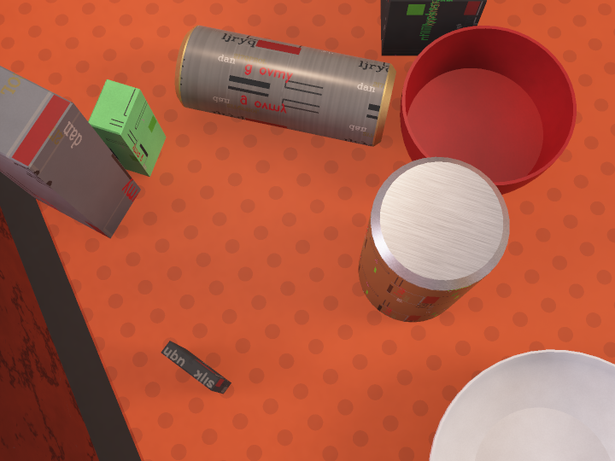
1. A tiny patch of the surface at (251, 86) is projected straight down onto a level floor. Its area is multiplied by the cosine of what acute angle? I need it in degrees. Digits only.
35
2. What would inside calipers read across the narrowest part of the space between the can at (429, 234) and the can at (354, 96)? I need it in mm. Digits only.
47
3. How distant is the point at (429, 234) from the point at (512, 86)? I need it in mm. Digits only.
193
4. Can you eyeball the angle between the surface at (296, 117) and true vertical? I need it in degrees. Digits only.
23
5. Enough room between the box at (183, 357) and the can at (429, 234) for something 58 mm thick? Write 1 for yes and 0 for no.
1
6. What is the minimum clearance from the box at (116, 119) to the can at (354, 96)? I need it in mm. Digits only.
19
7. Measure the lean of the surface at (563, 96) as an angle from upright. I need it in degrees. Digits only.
3
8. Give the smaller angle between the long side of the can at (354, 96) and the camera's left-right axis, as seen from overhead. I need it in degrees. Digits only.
13
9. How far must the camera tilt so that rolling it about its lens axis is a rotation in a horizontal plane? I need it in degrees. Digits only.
15
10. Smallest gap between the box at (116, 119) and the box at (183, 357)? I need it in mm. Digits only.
117
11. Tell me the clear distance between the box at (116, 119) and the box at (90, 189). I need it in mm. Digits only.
7
